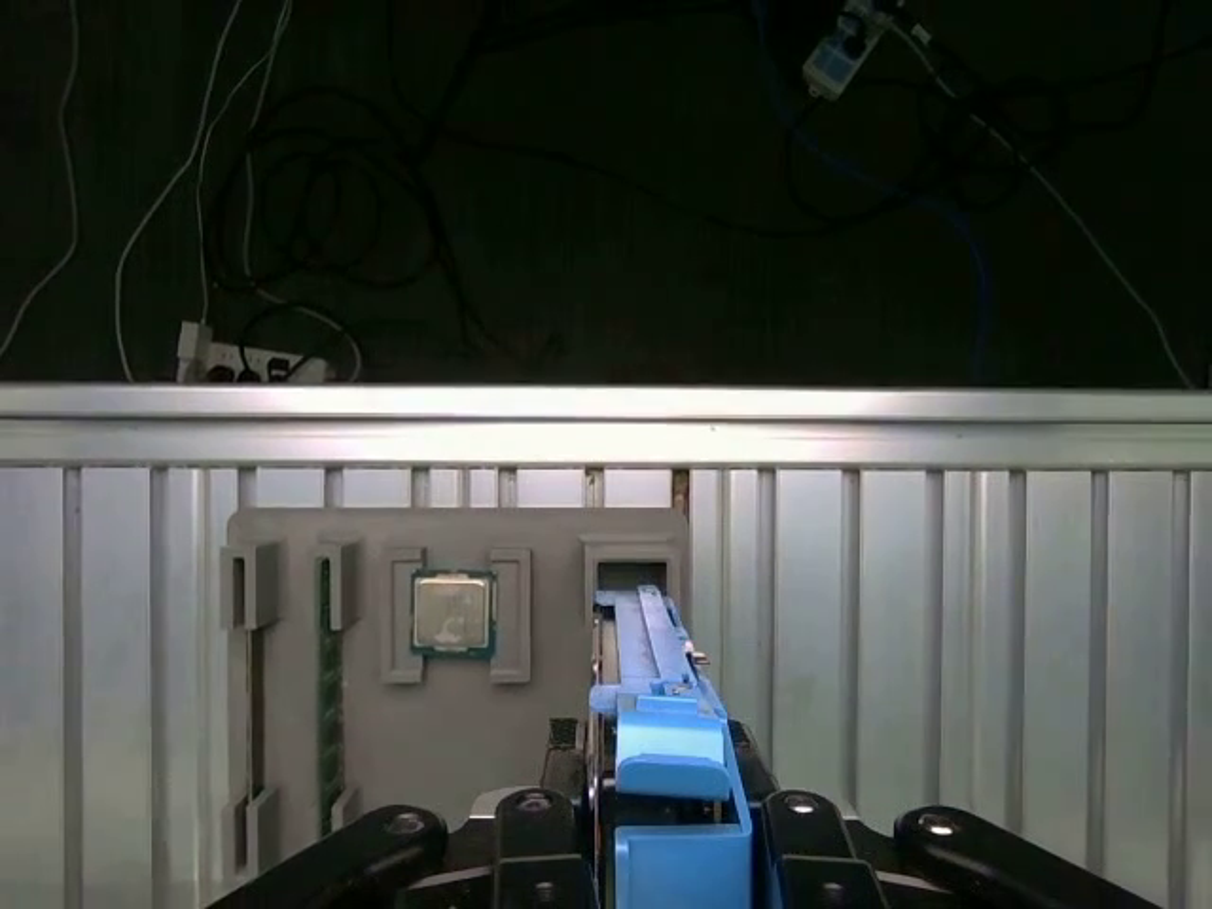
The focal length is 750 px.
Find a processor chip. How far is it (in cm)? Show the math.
Location: (451, 601)
Edge pixels: (452, 572), (452, 654)
Apparent size = 654 - 572 = 82 px
Actual size ~ 3.6 cm
Distance from the camera = focal length * actual size / apparent size = 750 * 3.6 / 82 = 32.9 cm
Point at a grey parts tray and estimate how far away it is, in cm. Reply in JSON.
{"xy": [355, 718], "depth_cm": 33.3}
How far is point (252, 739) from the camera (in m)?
0.32
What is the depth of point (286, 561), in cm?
33.2
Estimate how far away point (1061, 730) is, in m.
0.35
